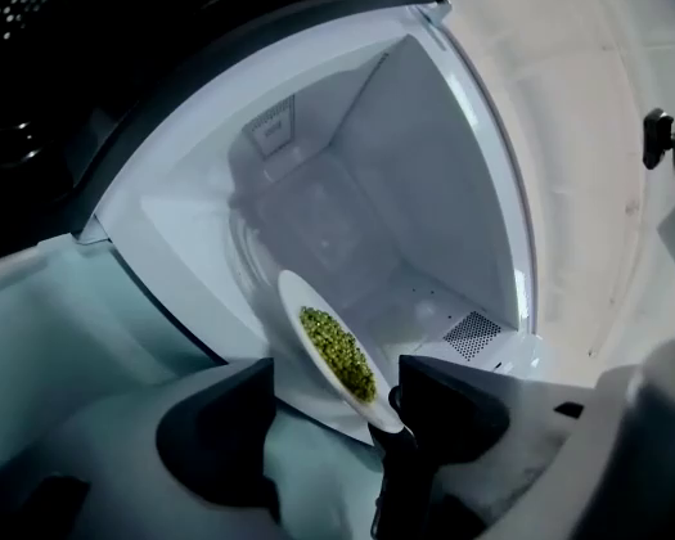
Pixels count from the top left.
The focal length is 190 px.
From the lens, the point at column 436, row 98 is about 9 centimeters away.
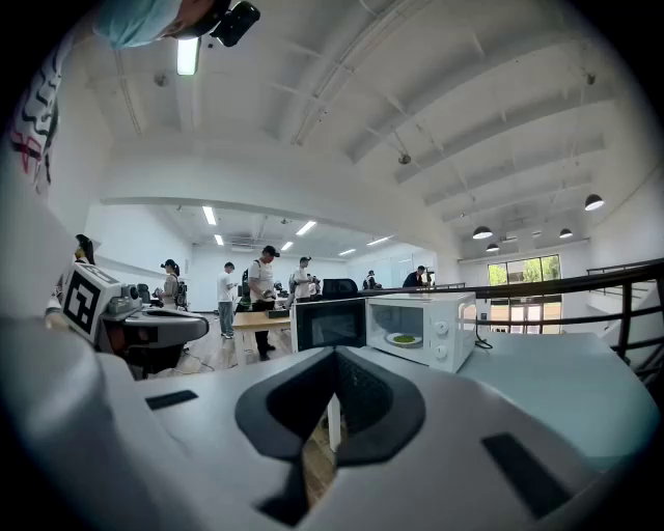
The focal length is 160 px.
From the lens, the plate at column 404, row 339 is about 62 centimeters away.
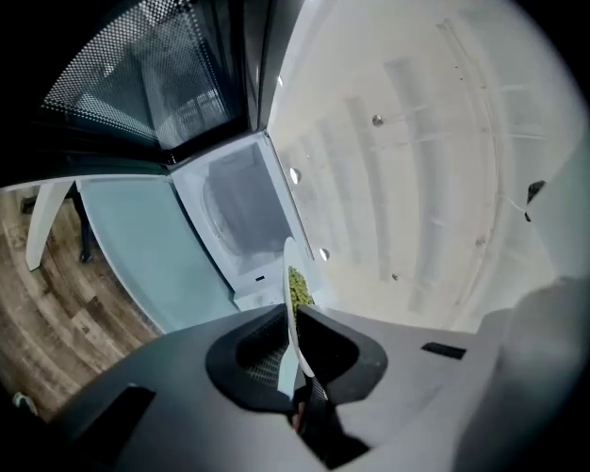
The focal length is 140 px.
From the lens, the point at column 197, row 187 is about 30 centimeters away.
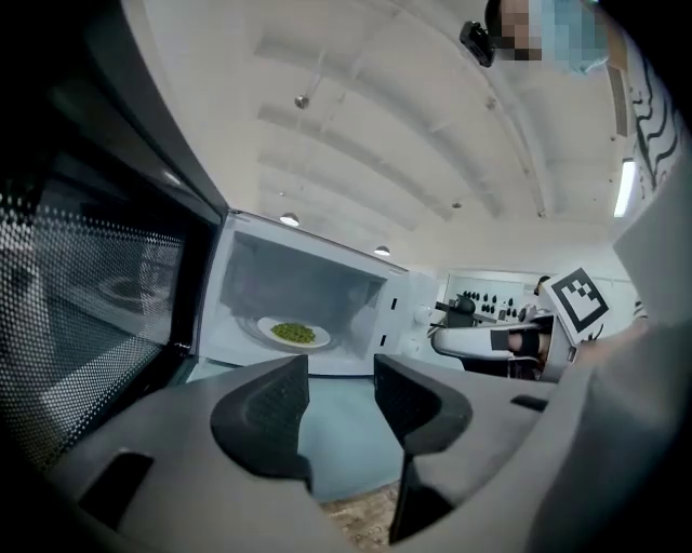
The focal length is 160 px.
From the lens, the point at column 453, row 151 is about 212 centimeters away.
